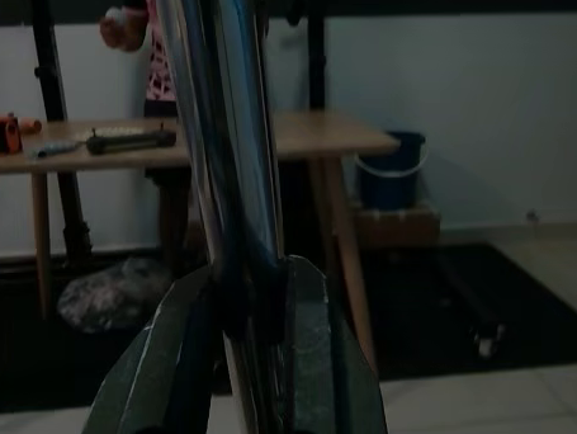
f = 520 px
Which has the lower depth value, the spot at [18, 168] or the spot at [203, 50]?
the spot at [203, 50]

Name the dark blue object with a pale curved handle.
It is a bucket.

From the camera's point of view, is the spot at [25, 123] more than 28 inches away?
yes

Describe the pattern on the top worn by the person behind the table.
Dark patches on pink

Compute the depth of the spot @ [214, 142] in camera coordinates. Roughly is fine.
3 inches

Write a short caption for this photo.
Gripper jaws close around shiny metal in a dim room with a wooden table and a person standing behind it.

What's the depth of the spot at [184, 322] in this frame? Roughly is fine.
3 inches

